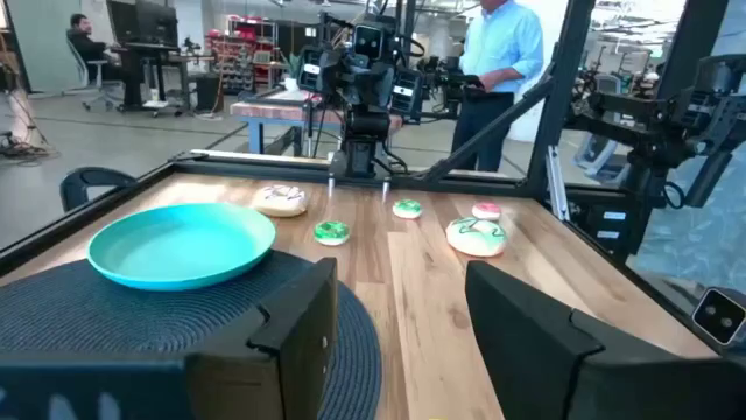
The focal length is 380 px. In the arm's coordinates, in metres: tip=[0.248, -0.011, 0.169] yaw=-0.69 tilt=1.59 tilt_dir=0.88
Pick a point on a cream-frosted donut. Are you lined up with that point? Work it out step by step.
Cream-frosted donut: at (478, 238)
Spot straight below the gripper: below the image
Error right in the image ~ 0.146 m
Error up in the image ~ 0.402 m
Image right, in the arm's axes = (cos(yaw), sin(yaw)) = (cos(-0.69), sin(-0.69)) = (0.771, -0.637)
Image up, in the arm's axes = (-sin(yaw), cos(yaw)) = (0.637, 0.771)
Move = error right * image right + error up * image up = 0.146 * (0.771, -0.637) + 0.402 * (0.637, 0.771) = (0.369, 0.217) m
New position = tip + move = (0.248, -0.011) + (0.369, 0.217) = (0.617, 0.206) m
Distance to move = sqrt(0.369**2 + 0.217**2) = 0.428 m
Lined up (within 0.02 m)? 0.428 >= 0.02, so no
